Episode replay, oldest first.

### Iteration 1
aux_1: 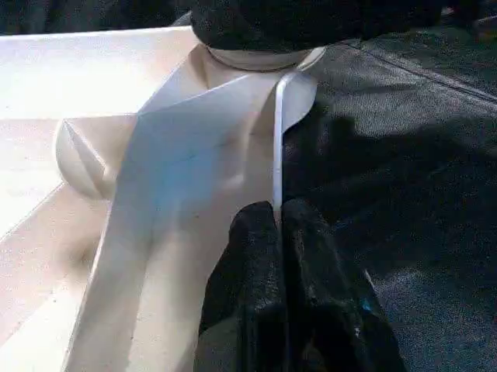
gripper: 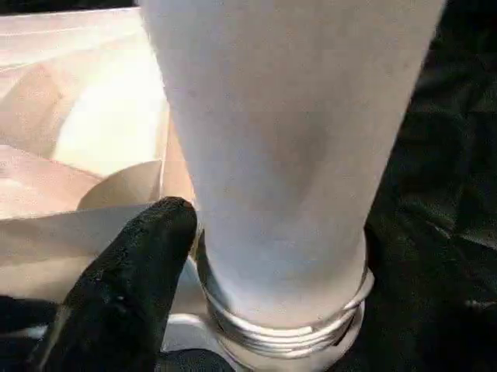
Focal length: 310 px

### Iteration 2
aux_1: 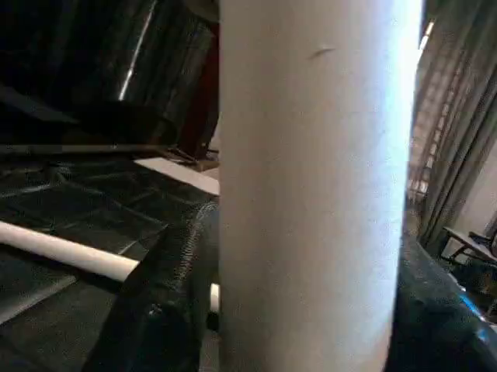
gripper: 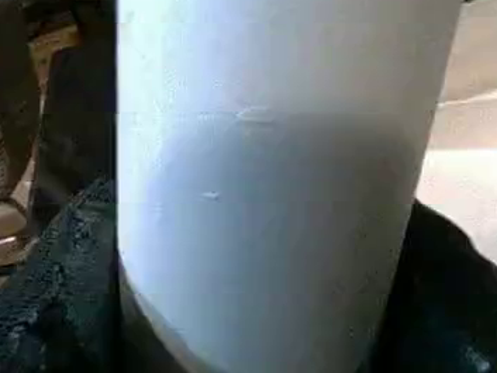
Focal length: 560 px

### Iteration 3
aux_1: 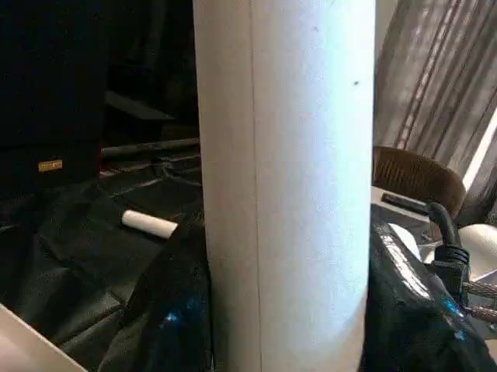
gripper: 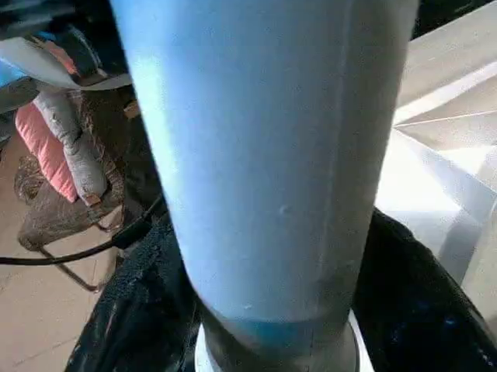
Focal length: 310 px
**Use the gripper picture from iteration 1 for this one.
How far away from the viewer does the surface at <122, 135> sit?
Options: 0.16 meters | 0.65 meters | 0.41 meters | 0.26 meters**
0.26 meters

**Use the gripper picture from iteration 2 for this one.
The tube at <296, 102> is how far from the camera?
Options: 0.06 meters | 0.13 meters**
0.06 meters

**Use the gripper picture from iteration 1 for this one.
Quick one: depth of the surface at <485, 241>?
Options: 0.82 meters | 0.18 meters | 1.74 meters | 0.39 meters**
0.18 meters

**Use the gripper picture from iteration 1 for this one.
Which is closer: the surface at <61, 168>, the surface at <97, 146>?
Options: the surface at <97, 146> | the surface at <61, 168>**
the surface at <61, 168>

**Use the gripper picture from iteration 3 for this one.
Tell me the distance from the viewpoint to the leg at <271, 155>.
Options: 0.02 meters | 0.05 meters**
0.05 meters

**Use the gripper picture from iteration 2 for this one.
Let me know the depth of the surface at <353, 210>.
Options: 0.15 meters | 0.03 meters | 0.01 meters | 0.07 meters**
0.07 meters

